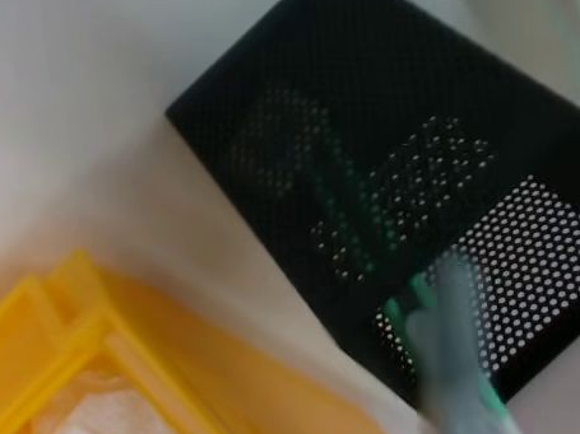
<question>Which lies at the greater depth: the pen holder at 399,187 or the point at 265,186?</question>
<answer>the point at 265,186</answer>
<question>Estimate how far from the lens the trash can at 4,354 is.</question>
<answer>about 20.9 cm</answer>
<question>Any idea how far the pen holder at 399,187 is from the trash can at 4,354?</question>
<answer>about 11.4 cm</answer>
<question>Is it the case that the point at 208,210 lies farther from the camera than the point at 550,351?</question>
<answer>yep</answer>
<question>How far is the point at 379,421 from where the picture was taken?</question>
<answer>about 38.7 cm</answer>
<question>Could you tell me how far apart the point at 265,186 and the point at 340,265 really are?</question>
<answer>about 3.8 cm</answer>
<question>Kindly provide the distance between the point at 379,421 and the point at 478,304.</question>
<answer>about 18.2 cm</answer>
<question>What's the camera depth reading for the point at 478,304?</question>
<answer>about 22.2 cm</answer>
